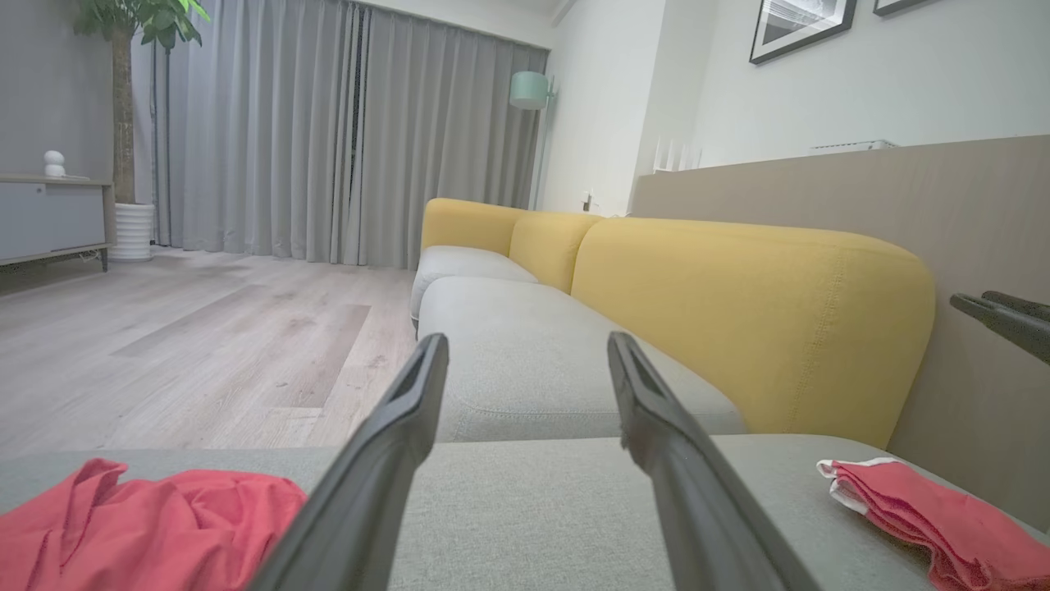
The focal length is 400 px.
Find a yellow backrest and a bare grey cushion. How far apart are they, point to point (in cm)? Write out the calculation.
Yellow backrest: at (785, 309), depth ~ 73.2 cm
Bare grey cushion: at (527, 382), depth ~ 65.5 cm
Offset across the image ~ 49.1 cm
Depth offset = 73.2 - 65.5 = 7.7 cm
Distance = sqrt(offset across the image**2 + depth offset**2) = sqrt(49.1**2 + 7.7**2) = 49.7 cm
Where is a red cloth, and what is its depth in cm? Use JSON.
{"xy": [180, 532], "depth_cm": 19.4}
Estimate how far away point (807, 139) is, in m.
1.35
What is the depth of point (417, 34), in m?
3.12
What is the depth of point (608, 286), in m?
1.40
